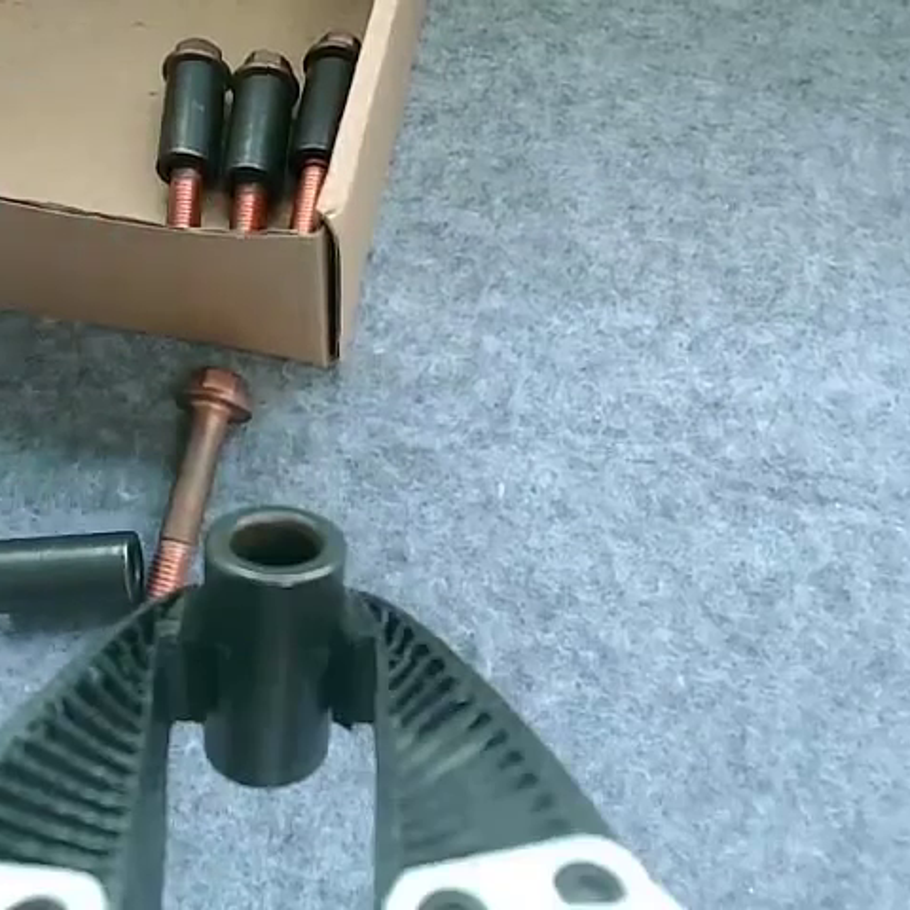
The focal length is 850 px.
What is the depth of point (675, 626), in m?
0.213
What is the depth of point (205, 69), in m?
0.243
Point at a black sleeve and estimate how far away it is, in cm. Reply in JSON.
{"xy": [268, 711], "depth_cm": 11.3}
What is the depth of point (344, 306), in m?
0.211
